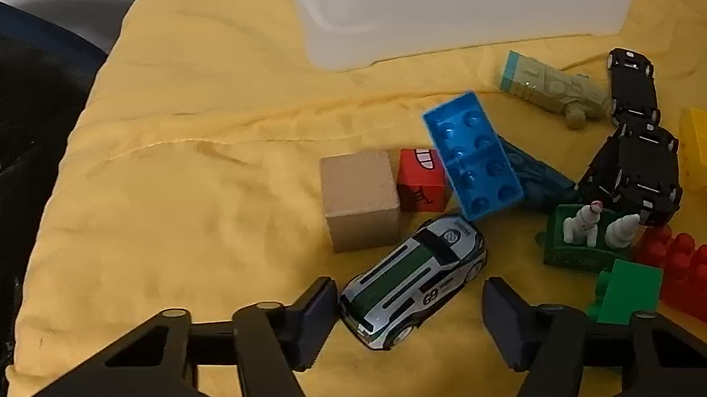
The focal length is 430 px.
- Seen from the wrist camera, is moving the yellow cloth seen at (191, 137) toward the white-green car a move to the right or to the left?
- right
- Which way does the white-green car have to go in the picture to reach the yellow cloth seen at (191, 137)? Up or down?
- up
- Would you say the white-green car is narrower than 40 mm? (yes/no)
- yes
